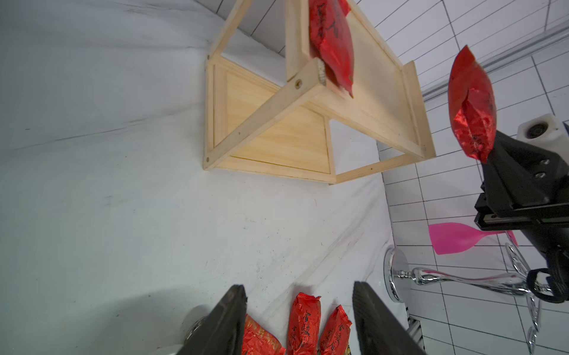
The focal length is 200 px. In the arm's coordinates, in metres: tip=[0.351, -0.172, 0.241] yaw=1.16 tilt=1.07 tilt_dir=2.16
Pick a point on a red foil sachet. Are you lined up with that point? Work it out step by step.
Red foil sachet: pixel (330, 36)
Going straight down, the gripper lands at: (167, 272)
Offset right in the picture ≈ 0.021 m
Offset up in the picture ≈ 0.166 m
Picture right, in the arm's axes = (cos(yaw), sin(yaw)) = (cos(1.16), sin(1.16)) = (0.399, 0.917)
Picture up, in the arm's axes = (-sin(yaw), cos(yaw)) = (-0.917, 0.399)
Move = offset right × picture right + offset up × picture up = 0.021 × (0.399, 0.917) + 0.166 × (-0.917, 0.399) = (-0.144, 0.085) m
Goal = tip + move = (0.351, -0.172) + (-0.144, 0.085) = (0.207, -0.087) m
Distance to move = √((-0.144)² + 0.085²) = 0.167 m
Lined up (within 0.02 m)? 0.167 ≥ 0.02, so no
